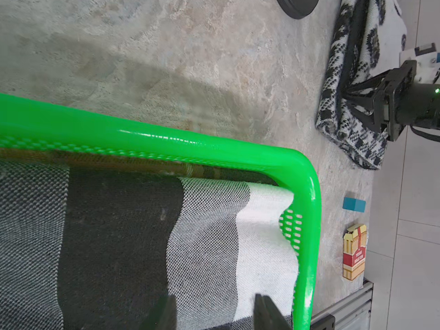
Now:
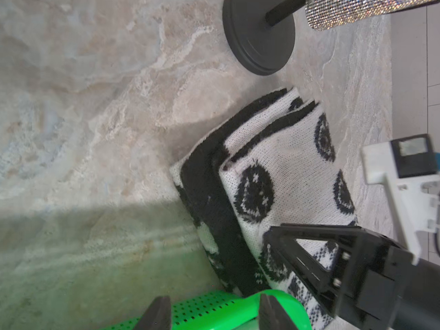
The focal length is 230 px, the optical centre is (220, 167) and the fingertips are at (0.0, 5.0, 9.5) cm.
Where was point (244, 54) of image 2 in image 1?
out of view
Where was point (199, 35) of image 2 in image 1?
out of view
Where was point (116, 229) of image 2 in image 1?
[167, 99]
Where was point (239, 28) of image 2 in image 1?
out of view
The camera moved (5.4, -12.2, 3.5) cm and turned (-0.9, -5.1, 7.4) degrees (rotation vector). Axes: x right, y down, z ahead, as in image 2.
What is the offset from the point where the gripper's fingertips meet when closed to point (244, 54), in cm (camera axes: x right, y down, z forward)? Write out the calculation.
Match in image 1: out of view, so can't triangulate
Depth ≈ 27.6 cm
Right of the camera ≈ 2.9 cm
Down from the camera ≈ -12.7 cm
Offset = (right, down, depth) − fingertips = (2.9, -12.7, 27.6) − (0.0, 5.0, 9.5) = (2.9, -17.7, 18.1) cm
Between the fingers? no
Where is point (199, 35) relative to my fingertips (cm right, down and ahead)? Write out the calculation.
Match in image 1: out of view, so can't triangulate
Depth ≈ 25.7 cm
Right of the camera ≈ -2.4 cm
Down from the camera ≈ -13.8 cm
Offset = (right, down, depth) − fingertips = (-2.4, -13.8, 25.7) − (0.0, 5.0, 9.5) = (-2.4, -18.8, 16.2) cm
Between the fingers? no
